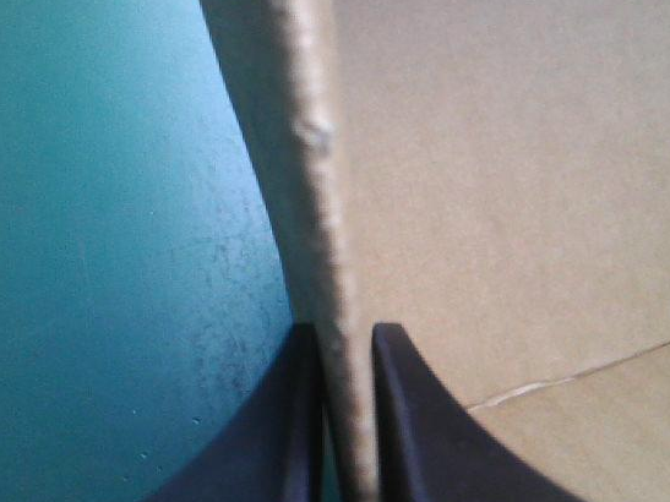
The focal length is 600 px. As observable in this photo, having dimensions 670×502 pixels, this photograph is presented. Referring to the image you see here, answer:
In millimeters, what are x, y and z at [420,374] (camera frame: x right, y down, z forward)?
(13, 19, 96)

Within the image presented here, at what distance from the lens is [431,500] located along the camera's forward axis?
0.065 m

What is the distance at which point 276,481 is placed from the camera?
0.070m

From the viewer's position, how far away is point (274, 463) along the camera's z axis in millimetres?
74

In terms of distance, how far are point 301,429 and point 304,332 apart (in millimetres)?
30

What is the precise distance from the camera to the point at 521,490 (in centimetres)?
6.7

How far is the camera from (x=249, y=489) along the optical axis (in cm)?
6.8

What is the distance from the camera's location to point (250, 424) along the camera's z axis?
0.084m

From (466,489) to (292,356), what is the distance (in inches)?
1.65

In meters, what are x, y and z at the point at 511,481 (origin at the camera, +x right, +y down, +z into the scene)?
(0.019, 0.025, 0.068)

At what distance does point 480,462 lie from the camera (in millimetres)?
73

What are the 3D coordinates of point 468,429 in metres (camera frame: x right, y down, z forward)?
(0.017, 0.023, 0.080)

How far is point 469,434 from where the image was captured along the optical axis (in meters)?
0.079

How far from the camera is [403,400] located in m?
0.088
